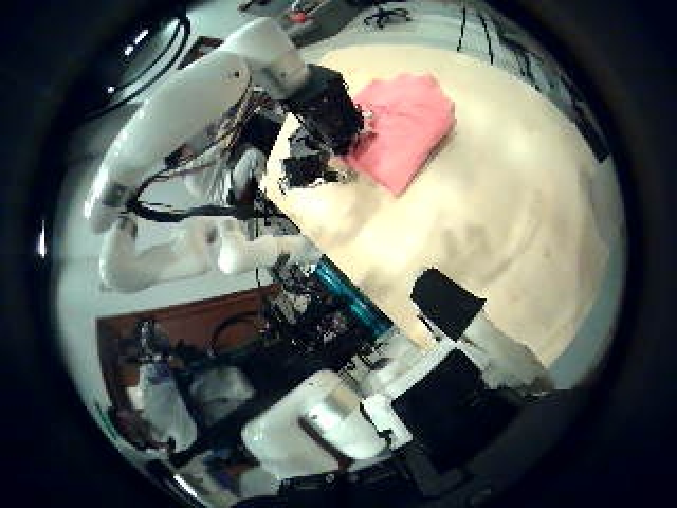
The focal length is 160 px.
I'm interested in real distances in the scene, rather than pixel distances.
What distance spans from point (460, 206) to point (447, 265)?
0.403ft

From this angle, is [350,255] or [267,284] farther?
[267,284]

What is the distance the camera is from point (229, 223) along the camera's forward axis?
391mm

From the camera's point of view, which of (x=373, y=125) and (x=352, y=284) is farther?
(x=352, y=284)

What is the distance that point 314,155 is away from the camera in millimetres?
286

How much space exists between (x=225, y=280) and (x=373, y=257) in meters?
1.77

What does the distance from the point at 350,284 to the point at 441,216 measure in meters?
0.33

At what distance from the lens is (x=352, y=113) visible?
0.726ft

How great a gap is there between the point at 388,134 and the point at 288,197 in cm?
41.7

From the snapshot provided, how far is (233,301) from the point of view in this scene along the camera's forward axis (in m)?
1.44

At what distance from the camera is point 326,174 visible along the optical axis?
32.9 cm

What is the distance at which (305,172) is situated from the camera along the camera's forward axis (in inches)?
11.63

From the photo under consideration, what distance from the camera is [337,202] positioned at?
1.464 ft

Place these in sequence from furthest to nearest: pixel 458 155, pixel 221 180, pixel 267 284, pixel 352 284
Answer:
pixel 267 284 → pixel 221 180 → pixel 352 284 → pixel 458 155

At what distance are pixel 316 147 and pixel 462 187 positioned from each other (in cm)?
31.5

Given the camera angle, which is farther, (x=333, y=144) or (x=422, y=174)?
(x=422, y=174)

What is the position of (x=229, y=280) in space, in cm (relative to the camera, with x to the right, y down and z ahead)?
(-116.8, 34.4, 157.8)

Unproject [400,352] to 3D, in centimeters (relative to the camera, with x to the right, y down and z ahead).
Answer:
(15.5, 23.6, 31.1)

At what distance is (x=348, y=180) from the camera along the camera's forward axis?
1.360 feet

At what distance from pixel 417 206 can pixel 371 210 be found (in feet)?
0.37

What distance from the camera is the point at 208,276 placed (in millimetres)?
1460

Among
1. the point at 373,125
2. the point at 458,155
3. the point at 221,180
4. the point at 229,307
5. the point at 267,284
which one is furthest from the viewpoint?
the point at 267,284

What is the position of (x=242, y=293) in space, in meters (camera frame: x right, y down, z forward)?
(-0.998, 0.474, 1.563)
